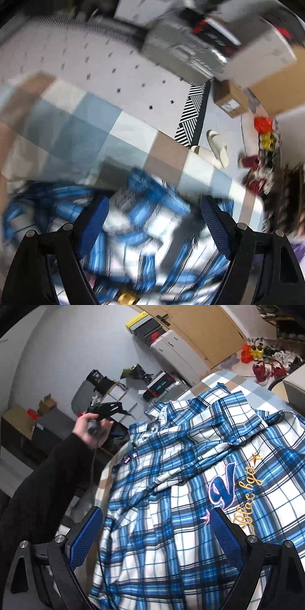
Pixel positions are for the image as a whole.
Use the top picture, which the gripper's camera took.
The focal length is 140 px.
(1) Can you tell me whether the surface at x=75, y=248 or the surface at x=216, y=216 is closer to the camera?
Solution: the surface at x=75, y=248
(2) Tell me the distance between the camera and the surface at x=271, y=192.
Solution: approx. 0.915 m
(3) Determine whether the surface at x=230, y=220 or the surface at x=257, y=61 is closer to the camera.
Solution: the surface at x=230, y=220
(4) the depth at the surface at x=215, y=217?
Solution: approx. 0.085 m
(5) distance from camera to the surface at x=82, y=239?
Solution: approx. 0.062 m
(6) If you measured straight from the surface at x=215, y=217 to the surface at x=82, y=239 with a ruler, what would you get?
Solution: approx. 0.085 m
